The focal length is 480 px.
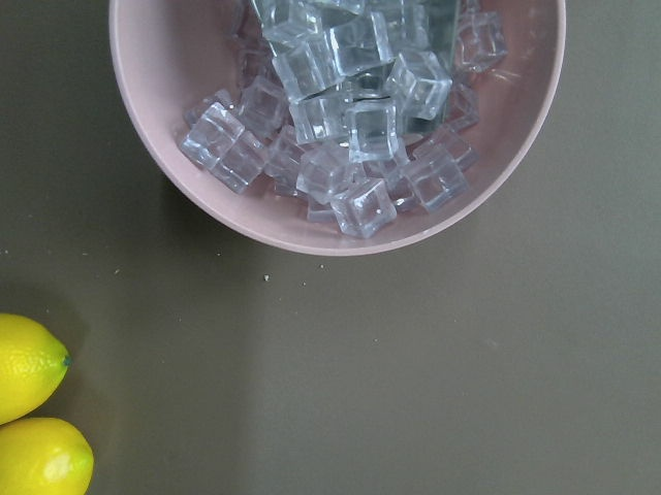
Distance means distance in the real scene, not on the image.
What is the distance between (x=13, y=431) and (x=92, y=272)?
4.09 inches

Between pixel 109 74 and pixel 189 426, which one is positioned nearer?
pixel 109 74

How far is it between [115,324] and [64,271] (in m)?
0.048

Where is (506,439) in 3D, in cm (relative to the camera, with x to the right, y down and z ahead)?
(12.1, 13.5, 33.1)

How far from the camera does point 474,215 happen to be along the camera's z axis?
315 mm

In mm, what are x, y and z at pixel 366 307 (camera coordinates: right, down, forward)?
(23, 42, 321)

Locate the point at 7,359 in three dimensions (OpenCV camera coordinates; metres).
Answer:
(-0.185, 0.065, 0.272)

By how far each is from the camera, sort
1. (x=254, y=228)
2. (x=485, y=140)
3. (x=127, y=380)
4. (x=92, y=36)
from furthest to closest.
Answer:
1. (x=127, y=380)
2. (x=92, y=36)
3. (x=485, y=140)
4. (x=254, y=228)

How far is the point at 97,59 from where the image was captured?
0.997ft

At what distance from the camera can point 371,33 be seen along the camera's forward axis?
0.694ft

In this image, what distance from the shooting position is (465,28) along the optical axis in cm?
25.3

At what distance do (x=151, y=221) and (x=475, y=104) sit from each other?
214mm

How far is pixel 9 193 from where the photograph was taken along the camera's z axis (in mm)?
311

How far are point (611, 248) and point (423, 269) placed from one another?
0.126m

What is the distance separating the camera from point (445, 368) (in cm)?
32.5

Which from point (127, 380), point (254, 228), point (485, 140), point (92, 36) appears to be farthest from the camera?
point (127, 380)

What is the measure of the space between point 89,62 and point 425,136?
0.219m

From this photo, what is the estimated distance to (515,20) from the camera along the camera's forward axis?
243mm

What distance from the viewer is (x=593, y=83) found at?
308 mm

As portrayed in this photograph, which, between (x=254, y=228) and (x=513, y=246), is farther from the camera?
(x=513, y=246)

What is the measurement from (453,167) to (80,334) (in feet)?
0.865

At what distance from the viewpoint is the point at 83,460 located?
0.290m
